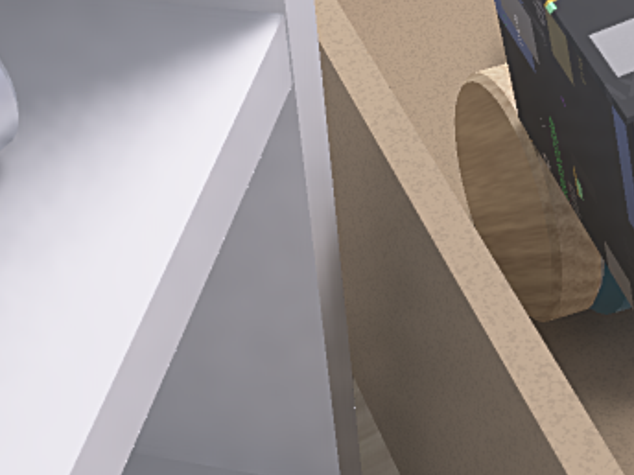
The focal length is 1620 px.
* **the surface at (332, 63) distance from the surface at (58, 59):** 87 mm
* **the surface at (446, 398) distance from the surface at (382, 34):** 241 mm
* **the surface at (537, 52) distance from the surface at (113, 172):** 124 mm
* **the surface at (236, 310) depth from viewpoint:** 377 mm
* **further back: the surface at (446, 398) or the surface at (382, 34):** the surface at (382, 34)
